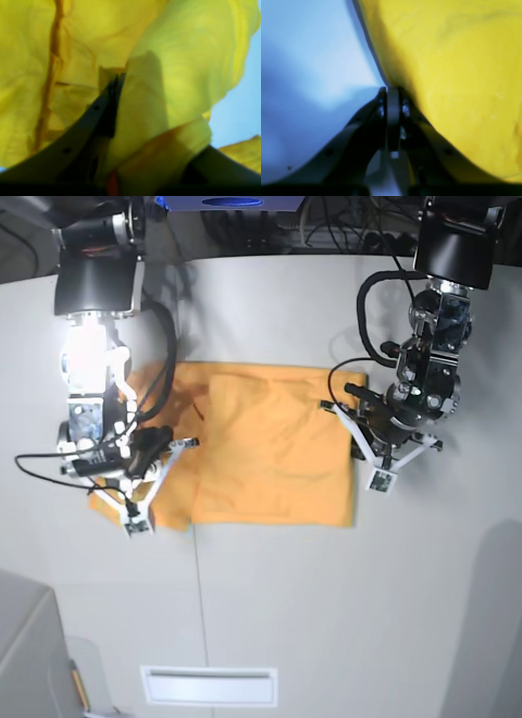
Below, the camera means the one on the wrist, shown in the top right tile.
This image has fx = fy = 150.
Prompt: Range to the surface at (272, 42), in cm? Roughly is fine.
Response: 11

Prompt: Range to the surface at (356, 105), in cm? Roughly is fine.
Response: 11

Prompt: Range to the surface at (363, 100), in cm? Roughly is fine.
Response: 11

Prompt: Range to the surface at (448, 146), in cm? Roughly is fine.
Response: 7

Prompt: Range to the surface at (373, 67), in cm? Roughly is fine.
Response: 11

